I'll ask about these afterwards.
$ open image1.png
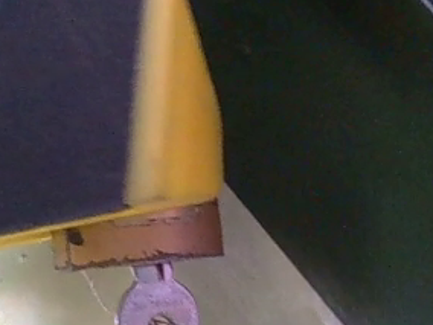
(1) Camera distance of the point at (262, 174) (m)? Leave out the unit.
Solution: 0.152
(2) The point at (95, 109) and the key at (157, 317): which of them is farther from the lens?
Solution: key at (157, 317)
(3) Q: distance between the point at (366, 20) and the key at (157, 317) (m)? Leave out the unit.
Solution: 0.061
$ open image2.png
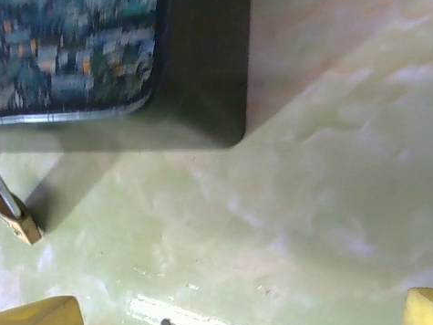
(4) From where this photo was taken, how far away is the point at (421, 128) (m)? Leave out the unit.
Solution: 0.150
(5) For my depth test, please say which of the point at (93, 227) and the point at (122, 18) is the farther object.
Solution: point at (93, 227)
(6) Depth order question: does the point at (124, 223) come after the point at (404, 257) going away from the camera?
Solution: yes
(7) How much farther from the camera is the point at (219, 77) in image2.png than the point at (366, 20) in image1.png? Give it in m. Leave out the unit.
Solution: 0.042
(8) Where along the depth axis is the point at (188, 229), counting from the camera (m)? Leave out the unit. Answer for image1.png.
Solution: 0.099
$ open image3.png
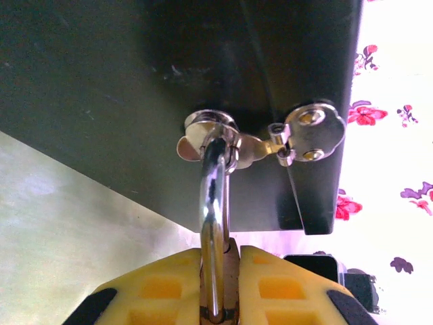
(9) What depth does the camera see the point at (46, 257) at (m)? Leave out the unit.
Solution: 0.096
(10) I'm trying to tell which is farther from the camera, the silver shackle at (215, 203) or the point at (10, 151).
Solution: point at (10, 151)
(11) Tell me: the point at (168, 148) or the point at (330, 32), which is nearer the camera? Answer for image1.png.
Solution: point at (168, 148)
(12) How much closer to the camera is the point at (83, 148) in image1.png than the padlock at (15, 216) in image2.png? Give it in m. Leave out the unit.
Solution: 0.141
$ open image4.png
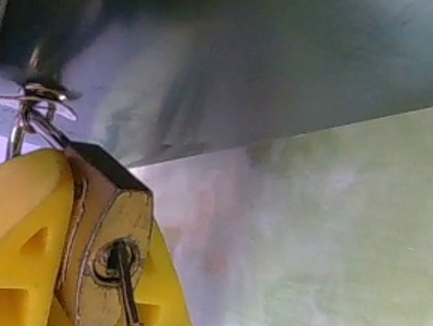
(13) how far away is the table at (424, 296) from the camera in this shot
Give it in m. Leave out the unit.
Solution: 0.150
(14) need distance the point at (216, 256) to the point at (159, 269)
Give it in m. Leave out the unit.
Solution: 0.140
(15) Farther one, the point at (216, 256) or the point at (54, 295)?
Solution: point at (216, 256)
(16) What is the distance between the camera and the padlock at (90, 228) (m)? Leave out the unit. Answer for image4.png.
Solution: 0.102
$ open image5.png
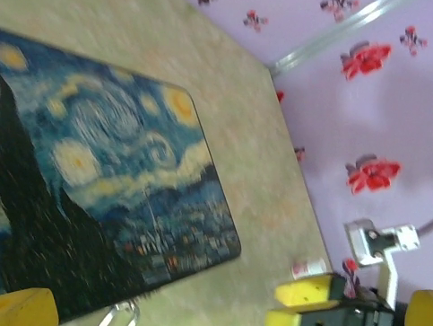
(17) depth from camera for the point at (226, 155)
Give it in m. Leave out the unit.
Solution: 0.560
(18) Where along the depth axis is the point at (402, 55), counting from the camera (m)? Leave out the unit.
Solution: 0.781
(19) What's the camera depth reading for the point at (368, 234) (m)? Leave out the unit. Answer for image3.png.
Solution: 0.625
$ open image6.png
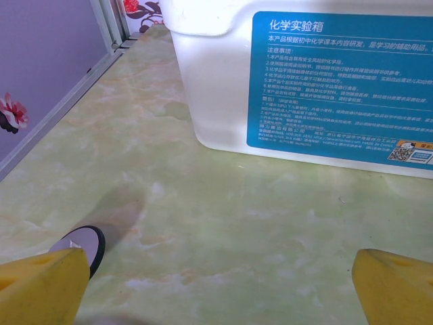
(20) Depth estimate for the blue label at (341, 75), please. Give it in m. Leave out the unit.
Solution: 0.147
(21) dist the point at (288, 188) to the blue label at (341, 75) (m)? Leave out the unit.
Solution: 0.090
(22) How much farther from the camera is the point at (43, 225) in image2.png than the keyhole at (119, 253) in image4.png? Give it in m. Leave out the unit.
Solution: 0.122
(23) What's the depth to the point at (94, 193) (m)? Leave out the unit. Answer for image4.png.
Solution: 0.104
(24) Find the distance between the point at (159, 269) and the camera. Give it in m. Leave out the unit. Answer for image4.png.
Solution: 0.120
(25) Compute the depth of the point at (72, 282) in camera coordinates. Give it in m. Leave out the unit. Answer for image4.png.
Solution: 0.105
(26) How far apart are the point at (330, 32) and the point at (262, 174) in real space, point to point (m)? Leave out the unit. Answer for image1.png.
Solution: 0.049
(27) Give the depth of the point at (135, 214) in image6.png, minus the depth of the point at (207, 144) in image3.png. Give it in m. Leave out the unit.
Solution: 0.123
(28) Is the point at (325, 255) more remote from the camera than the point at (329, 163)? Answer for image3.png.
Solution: yes
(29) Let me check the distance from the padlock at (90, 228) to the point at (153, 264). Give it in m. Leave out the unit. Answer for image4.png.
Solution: 0.022
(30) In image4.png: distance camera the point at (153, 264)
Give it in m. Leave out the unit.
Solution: 0.119
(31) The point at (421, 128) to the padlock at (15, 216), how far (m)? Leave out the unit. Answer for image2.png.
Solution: 0.213
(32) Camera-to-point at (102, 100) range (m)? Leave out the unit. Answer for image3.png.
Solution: 0.068
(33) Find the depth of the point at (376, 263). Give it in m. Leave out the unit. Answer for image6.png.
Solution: 0.082
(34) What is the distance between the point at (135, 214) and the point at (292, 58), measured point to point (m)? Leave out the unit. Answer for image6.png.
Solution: 0.146
